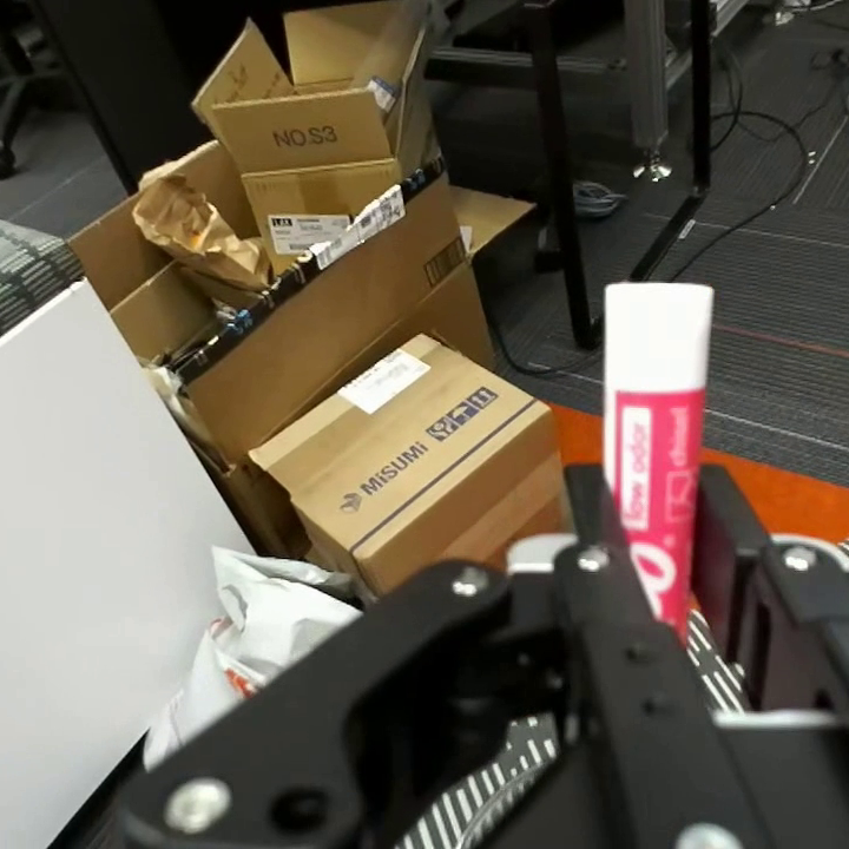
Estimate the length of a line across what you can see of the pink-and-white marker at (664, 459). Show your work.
True span: about 1.7 cm
Endpoints: (604, 458), (698, 460)
Apparent span = sqrt((698 - 604)^2 + (460 - 458)^2) = 94 px
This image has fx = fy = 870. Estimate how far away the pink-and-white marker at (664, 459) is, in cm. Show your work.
Distance = focal length * true span / apparent span = 870 * 1.7 / 94 = 15.7 cm
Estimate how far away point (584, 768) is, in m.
0.088
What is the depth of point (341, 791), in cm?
8.5
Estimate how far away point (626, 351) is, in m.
0.150
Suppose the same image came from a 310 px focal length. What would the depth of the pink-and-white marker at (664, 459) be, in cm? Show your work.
Distance = focal length * true span / apparent span = 310 * 1.7 / 94 = 5.6 cm
